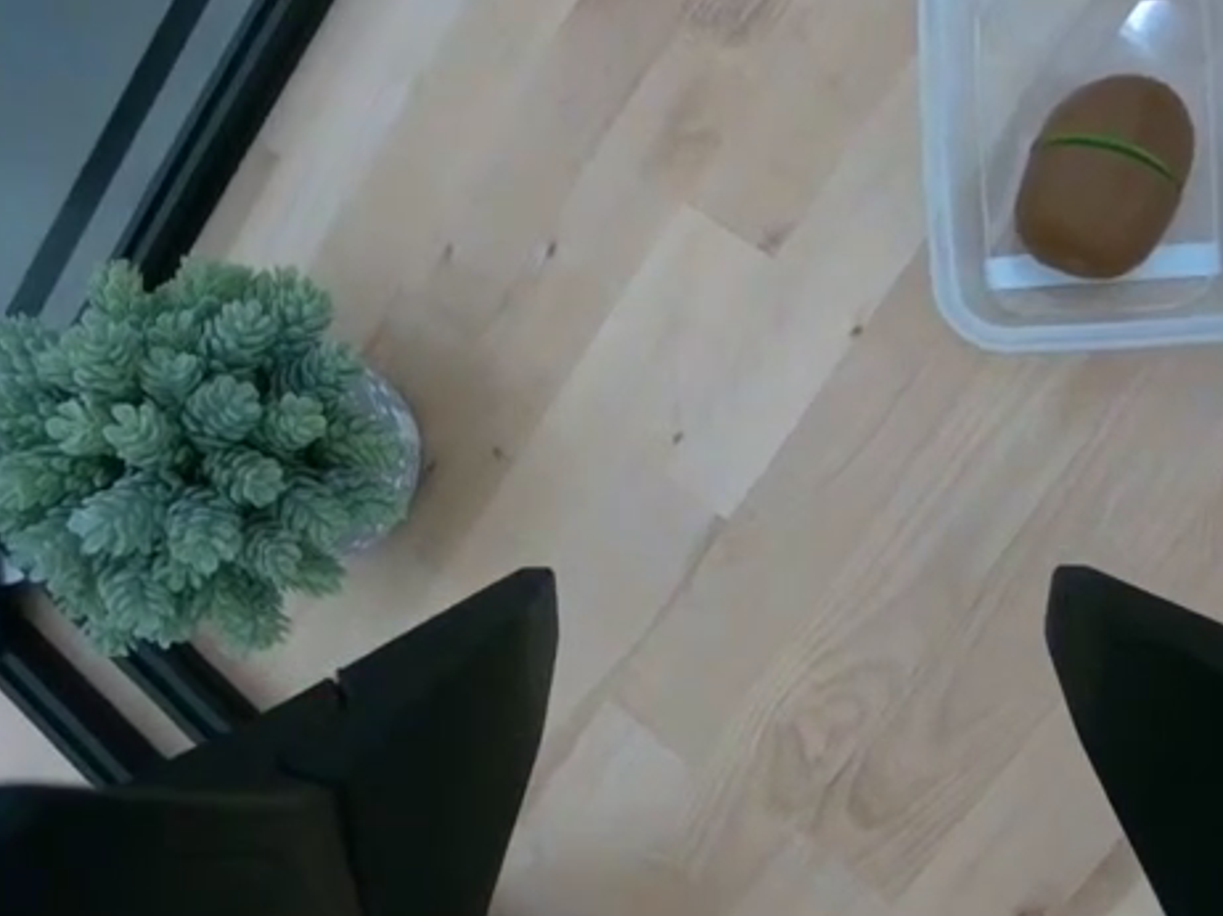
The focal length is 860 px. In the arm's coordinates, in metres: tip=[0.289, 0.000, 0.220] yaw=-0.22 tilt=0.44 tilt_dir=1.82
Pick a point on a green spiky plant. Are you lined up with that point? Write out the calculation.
Green spiky plant: at (186, 454)
Where the gripper would land: (886, 535)
Gap right in the picture: about -0.221 m
Gap up in the picture: about 0.031 m
Picture right, in the arm's axes = (cos(yaw), sin(yaw)) = (cos(-0.22), sin(-0.22)) = (0.976, -0.218)
Picture up, in the arm's axes = (-sin(yaw), cos(yaw)) = (0.218, 0.976)
Move = gap right * picture right + gap up * picture up = -0.221 * (0.976, -0.218) + 0.031 * (0.218, 0.976) = (-0.209, 0.078) m
Goal = tip + move = (0.289, 0.000) + (-0.209, 0.078) = (0.080, 0.078) m
Distance to move = sqrt((-0.209)^2 + 0.078^2) = 0.223 m
Lined up (within 0.02 m)? 0.223 >= 0.02, so no
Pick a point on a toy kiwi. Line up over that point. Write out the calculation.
Toy kiwi: at (1105, 178)
Where the gripper would land: (886, 535)
Gap right in the picture: about 0.073 m
Gap up in the picture: about 0.116 m
Picture right, in the arm's axes = (cos(yaw), sin(yaw)) = (cos(-0.22), sin(-0.22)) = (0.976, -0.218)
Picture up, in the arm's axes = (-sin(yaw), cos(yaw)) = (0.218, 0.976)
Move = gap right * picture right + gap up * picture up = 0.073 * (0.976, -0.218) + 0.116 * (0.218, 0.976) = (0.097, 0.097) m
Goal = tip + move = (0.289, 0.000) + (0.097, 0.097) = (0.386, 0.097) m
Distance to move = sqrt(0.097^2 + 0.097^2) = 0.137 m
Already lined up (within 0.02 m)? 0.137 >= 0.02, so no
